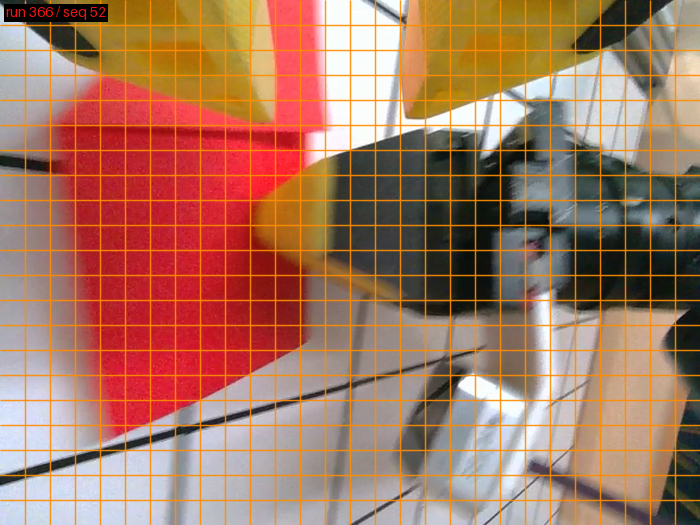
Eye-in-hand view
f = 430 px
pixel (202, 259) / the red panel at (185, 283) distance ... 1.1 centimeters
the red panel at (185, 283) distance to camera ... 15.9 centimeters
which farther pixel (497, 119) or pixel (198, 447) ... pixel (497, 119)
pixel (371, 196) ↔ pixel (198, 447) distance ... 13.1 centimeters
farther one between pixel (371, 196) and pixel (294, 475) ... pixel (294, 475)
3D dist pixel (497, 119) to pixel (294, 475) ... 26.7 centimeters
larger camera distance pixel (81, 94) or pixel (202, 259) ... pixel (202, 259)
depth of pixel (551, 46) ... 6.3 centimeters
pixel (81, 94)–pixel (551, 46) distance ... 13.2 centimeters
